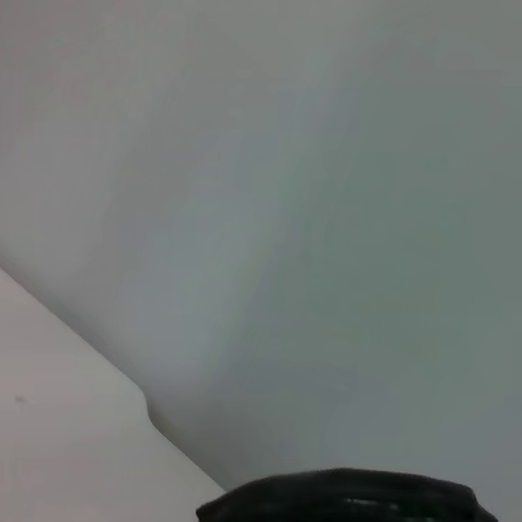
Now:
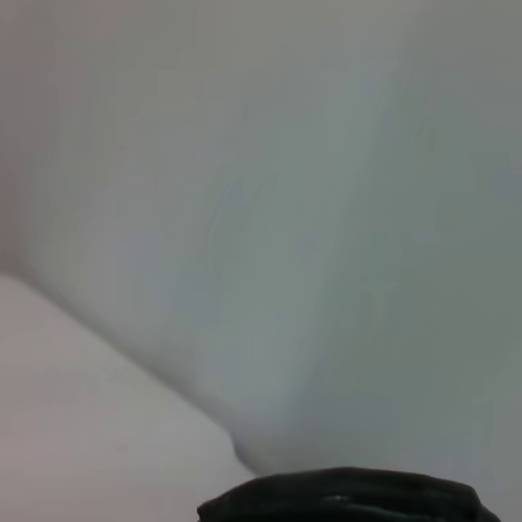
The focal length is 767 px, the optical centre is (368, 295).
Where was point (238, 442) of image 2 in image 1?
[149, 401]
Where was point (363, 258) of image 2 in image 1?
[309, 222]
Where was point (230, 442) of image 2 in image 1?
[144, 400]
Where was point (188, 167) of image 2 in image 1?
[122, 97]
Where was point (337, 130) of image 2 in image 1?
[293, 79]
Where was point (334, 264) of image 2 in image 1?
[276, 225]
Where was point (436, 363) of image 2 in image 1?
[376, 342]
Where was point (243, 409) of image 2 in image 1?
[161, 366]
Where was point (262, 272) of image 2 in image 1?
[195, 223]
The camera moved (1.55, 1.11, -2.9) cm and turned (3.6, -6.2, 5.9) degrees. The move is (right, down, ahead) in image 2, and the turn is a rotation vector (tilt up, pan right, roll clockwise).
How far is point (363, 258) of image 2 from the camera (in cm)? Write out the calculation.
Same point in image 1: (309, 222)
Lens distortion: small
Without the rotation = (309, 222) rotated by (-3.6, 6.2, -5.9) degrees = (387, 273)
Disparity in x = 387 - 363 = 24 px
Pixels from centre = 387 - 368 = 19 px
Depth = (focal length * move right - pixels from centre * move ahead) / disparity = (767 * 1.55 - 19 * (-2.9)) / 24 = (1188.85 - (-55.1)) / 24 = 1243.95 / 24 = 51.8 cm
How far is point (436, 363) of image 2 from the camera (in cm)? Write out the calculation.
Same point in image 1: (376, 342)
Lens distortion: small
Without the rotation = (376, 342) rotated by (-3.6, 6.2, -5.9) degrees = (467, 386)
Disparity in x = 467 - 436 = 31 px
Pixels from centre = 467 - 368 = 99 px
Depth = (focal length * move right - pixels from centre * move ahead) / disparity = (767 * 1.55 - 99 * (-2.9)) / 31 = (1188.85 - (-287.1)) / 31 = 1475.95 / 31 = 47.6 cm
